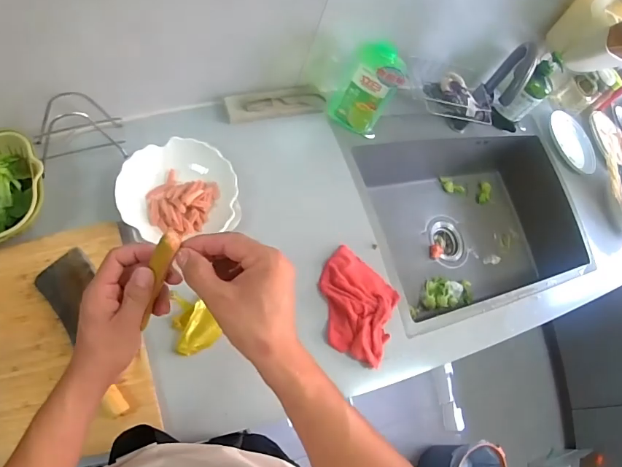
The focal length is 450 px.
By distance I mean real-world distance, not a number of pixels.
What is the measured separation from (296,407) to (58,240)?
512 millimetres

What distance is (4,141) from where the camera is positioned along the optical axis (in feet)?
2.04

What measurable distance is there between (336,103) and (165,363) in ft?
1.92

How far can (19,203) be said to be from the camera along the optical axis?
0.60 meters

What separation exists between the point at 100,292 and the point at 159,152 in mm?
418

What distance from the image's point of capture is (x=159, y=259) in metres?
0.38

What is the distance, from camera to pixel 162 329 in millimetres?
638

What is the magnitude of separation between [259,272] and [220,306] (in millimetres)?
42

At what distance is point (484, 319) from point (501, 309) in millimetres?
53

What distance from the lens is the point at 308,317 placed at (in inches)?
28.61

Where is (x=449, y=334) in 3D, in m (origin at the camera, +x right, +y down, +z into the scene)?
(0.268, 0.175, 0.801)

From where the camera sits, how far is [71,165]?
27.52 inches

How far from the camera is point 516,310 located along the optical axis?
0.87 meters

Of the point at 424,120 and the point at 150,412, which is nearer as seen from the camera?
the point at 150,412

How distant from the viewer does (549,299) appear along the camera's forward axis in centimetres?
94.1

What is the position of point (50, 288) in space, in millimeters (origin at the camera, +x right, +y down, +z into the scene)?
(-390, 75, 590)

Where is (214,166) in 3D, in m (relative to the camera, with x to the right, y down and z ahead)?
(-0.158, -0.115, 0.744)

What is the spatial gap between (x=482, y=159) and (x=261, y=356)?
1072 millimetres

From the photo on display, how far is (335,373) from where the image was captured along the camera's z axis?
700 millimetres
